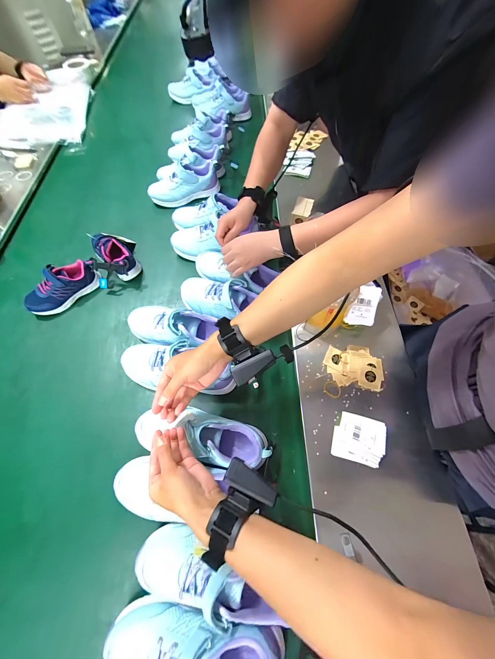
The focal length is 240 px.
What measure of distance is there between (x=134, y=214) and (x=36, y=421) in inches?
24.43

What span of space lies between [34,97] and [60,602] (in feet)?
6.068

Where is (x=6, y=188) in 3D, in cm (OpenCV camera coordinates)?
(-79.7, -46.6, 80.3)

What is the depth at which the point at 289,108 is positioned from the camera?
52.0 centimetres

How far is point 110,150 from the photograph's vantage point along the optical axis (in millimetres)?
1027

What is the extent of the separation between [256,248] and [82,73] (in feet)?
5.505

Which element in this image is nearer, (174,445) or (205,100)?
(174,445)

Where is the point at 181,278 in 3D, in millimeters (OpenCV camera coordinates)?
(-175, -134, 640)

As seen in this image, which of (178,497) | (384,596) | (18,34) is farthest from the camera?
(18,34)

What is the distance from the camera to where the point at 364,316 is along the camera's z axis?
505 millimetres

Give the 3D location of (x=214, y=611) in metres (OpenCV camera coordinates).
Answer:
(-0.041, 0.350, 0.300)

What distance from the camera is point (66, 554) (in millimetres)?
399

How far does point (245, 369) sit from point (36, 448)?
0.481m

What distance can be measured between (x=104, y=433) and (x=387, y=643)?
517 mm

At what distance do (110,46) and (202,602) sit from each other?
110.79 inches

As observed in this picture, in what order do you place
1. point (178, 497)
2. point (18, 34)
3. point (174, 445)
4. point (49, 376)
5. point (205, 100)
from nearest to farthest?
point (178, 497) → point (174, 445) → point (49, 376) → point (205, 100) → point (18, 34)

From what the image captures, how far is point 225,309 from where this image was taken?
52.4 cm

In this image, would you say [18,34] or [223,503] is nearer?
[223,503]

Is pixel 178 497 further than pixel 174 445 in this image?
No

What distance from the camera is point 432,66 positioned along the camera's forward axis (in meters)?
0.305

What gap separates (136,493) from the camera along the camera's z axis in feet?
1.265

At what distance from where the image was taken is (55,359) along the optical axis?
1.836 ft

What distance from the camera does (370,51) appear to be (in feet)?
1.192
